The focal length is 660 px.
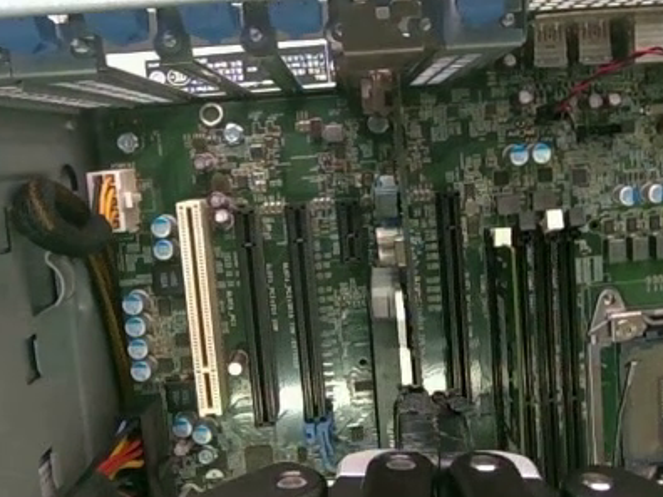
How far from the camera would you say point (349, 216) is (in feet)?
0.878

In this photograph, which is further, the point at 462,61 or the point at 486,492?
the point at 462,61

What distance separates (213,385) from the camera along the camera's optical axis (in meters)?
0.270

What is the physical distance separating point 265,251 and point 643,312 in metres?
0.162

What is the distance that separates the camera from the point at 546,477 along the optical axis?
28.3 cm

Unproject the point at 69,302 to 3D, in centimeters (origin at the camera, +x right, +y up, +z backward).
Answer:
(-9.4, -1.9, -25.1)

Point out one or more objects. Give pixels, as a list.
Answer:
- gpu (390, 302)

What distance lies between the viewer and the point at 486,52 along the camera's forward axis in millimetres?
167

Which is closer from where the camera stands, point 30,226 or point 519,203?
point 30,226

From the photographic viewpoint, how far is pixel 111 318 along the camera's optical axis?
275mm

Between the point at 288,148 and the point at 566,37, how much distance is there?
0.119 m

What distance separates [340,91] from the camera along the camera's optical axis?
26.3 cm

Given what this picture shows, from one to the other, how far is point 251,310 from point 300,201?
0.049 metres

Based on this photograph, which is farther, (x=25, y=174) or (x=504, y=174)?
(x=504, y=174)

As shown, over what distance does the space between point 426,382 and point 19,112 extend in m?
0.181

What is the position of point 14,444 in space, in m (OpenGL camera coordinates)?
(-0.094, -0.058, -0.209)

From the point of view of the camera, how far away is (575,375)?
0.277 m

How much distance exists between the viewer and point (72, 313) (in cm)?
25.2
